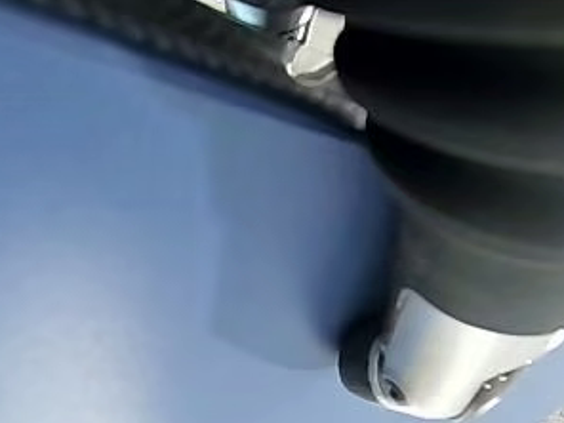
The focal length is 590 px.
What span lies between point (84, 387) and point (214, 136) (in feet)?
0.148

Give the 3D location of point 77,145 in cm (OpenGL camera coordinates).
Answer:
(-2.3, 0.7, -6.6)

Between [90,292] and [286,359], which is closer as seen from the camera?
[90,292]

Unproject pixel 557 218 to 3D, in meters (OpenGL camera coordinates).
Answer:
(0.029, -0.001, -0.070)

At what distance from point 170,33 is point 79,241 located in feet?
0.087

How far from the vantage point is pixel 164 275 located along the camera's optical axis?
8.3cm

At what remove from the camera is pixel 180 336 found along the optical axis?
0.303ft

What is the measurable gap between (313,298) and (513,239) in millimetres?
39

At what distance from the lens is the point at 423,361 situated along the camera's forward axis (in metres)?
0.100

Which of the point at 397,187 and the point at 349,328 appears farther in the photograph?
the point at 349,328

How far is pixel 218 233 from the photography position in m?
0.084

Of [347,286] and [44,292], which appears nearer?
[44,292]

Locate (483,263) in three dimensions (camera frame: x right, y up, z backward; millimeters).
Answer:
(25, -7, -80)

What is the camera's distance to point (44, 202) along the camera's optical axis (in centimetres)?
6.8

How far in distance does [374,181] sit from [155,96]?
0.041 metres

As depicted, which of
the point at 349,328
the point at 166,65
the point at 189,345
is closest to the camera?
the point at 166,65

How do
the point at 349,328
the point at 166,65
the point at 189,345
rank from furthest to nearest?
1. the point at 349,328
2. the point at 189,345
3. the point at 166,65

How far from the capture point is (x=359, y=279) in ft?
0.353

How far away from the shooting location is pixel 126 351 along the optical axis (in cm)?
8.8

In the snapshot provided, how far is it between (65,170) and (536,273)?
0.058 m

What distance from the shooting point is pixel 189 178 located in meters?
0.076

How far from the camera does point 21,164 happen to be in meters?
0.064

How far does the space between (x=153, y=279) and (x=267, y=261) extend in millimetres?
19
